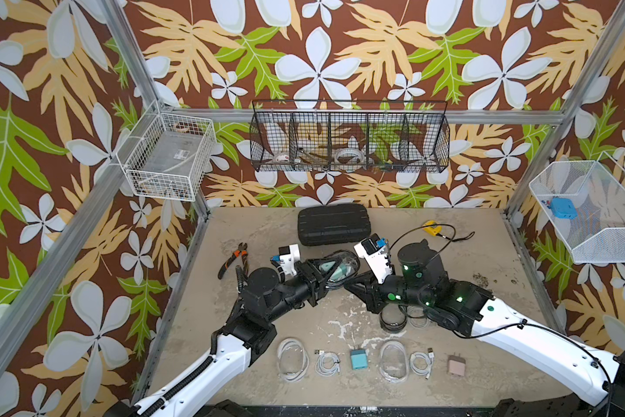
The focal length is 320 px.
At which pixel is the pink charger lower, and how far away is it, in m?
(456, 364), 0.855 m
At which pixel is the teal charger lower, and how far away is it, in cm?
(359, 358), 86.4 cm
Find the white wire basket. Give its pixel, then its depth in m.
(169, 156), 0.870 m
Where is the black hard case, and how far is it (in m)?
(317, 225), 1.117 m
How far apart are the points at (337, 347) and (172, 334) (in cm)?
48.5
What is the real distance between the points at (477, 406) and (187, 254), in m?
1.03
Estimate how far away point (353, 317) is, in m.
0.96
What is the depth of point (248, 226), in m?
1.18
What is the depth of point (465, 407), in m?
0.81
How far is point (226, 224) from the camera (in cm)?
120.4
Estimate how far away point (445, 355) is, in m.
0.88
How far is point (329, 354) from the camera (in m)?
0.88
